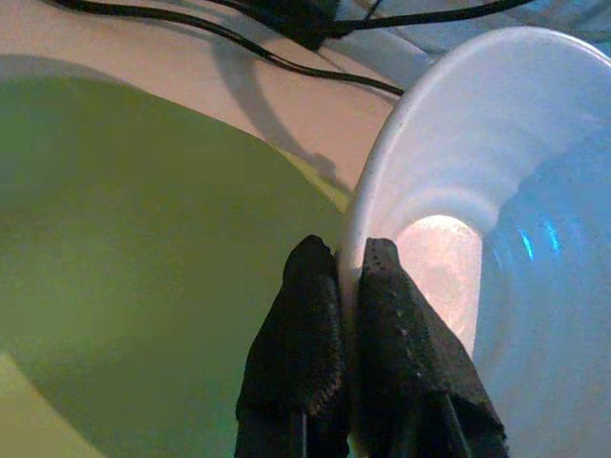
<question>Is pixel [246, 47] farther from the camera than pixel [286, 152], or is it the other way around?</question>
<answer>Pixel [246, 47]</answer>
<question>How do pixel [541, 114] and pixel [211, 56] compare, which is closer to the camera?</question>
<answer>Pixel [541, 114]</answer>
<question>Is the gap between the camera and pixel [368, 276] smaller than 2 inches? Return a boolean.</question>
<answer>False</answer>
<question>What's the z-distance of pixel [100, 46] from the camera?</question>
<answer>Around 8.1 inches</answer>
